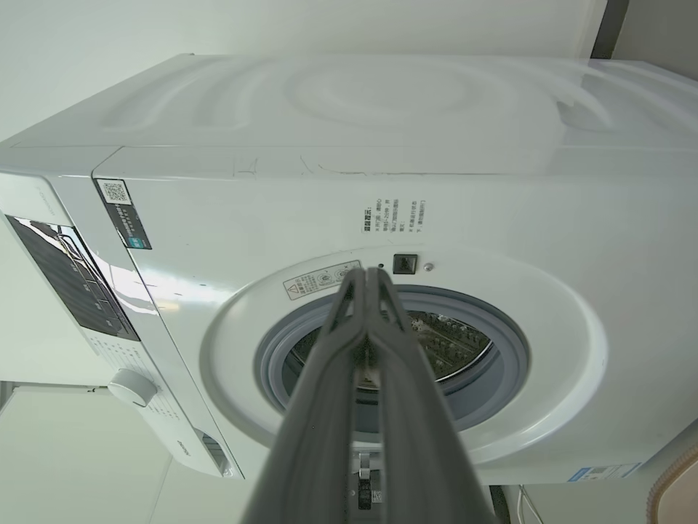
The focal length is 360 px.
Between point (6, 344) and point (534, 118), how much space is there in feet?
5.837

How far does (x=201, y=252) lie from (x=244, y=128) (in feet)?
0.392

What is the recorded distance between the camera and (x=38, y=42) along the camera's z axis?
0.695 m

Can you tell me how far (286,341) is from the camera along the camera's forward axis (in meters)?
0.402

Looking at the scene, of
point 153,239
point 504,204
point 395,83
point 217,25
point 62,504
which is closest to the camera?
point 504,204

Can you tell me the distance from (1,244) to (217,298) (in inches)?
43.12

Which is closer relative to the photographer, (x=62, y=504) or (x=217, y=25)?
(x=217, y=25)

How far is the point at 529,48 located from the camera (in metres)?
0.707

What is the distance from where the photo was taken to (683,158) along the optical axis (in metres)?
0.271

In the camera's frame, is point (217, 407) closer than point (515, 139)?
No

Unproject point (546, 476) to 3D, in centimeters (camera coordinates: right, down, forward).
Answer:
(34.3, 37.4, 61.0)

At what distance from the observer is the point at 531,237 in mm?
285

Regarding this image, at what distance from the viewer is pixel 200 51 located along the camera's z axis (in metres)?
0.710

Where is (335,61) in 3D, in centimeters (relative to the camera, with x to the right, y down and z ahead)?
(-2.3, -32.8, 58.2)

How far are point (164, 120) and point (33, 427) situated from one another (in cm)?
162.7

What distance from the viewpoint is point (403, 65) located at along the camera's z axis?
563mm

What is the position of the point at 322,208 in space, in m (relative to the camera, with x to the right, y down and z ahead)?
(-0.021, -0.041, 0.275)

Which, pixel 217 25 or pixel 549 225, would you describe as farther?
pixel 217 25

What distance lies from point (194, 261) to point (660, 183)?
375mm

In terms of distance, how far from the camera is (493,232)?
28.4 centimetres

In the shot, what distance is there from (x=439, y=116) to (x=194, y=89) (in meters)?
0.291

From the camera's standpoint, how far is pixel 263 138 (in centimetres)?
31.0

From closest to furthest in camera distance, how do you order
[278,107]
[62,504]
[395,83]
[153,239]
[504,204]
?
[504,204] < [153,239] < [278,107] < [395,83] < [62,504]
